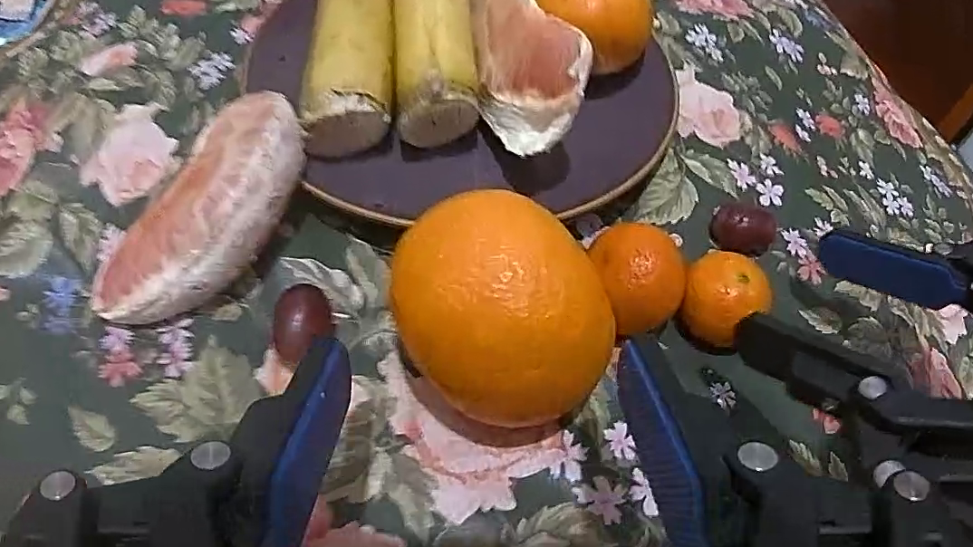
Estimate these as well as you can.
Pick the item nearer the photo's left edge: the orange near x=497, y=302 or the dark red fruit near x=302, y=314?
the dark red fruit
Which direction, right or left, would the orange near x=497, y=302 need to go to end up on the other side of the dark red fruit near x=302, y=314 as seen by the camera?
left
